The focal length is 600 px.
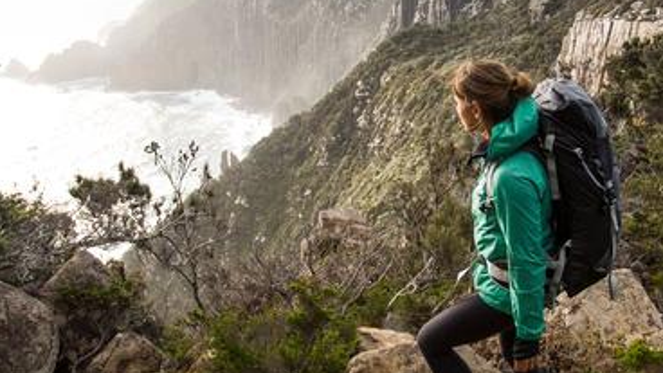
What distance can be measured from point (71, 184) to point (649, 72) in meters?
16.6

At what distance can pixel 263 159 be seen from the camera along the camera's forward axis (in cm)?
7444

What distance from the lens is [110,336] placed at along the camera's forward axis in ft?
19.5

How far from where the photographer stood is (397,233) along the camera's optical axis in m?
12.7

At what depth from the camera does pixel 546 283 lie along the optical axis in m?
2.88

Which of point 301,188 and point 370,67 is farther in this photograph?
point 370,67

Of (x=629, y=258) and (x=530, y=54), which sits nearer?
(x=629, y=258)

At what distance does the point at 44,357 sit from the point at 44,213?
3486 mm

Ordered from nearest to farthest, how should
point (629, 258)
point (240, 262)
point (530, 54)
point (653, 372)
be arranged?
point (653, 372), point (629, 258), point (240, 262), point (530, 54)

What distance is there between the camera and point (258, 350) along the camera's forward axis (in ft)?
17.1

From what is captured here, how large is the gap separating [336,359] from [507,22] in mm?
70499

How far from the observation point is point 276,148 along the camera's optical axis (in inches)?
2975

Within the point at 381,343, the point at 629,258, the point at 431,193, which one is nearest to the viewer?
the point at 381,343

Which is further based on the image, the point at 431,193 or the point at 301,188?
the point at 301,188

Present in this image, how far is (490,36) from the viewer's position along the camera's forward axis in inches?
2635

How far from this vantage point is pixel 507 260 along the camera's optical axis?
9.30ft

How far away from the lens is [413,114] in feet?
174

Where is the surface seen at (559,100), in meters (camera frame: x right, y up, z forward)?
(1.07, 0.40, 2.70)

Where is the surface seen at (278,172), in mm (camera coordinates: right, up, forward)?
(-5987, 1789, 71277)

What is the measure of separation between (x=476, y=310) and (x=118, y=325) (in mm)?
4052

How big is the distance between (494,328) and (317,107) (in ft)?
251

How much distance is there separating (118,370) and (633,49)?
2106 centimetres

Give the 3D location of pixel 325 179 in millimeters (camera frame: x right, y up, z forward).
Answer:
(-485, 811, 61906)
